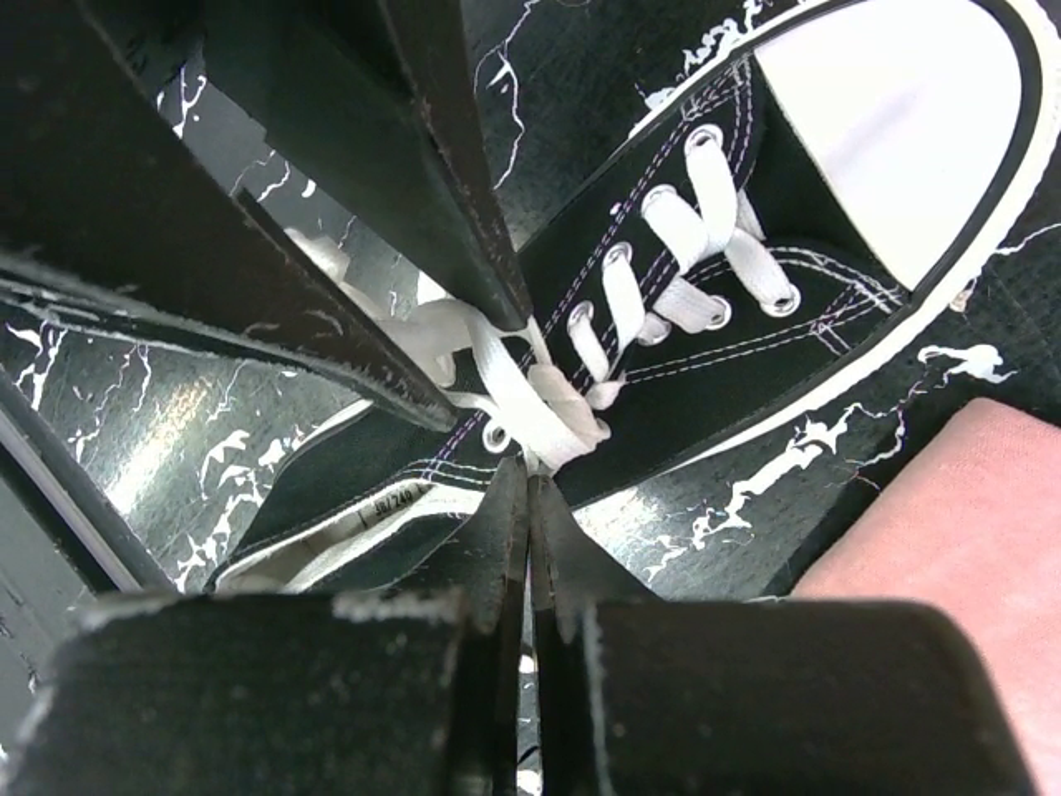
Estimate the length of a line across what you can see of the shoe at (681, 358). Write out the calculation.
Actual size ≈ 8.1 cm
Edge pixels: (561, 215), (749, 438)
Size in the image = √((749 − 561)² + (438 − 215)²) = 292 px
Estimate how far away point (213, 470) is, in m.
0.273
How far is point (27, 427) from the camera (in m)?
0.309
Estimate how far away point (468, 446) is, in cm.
16.3
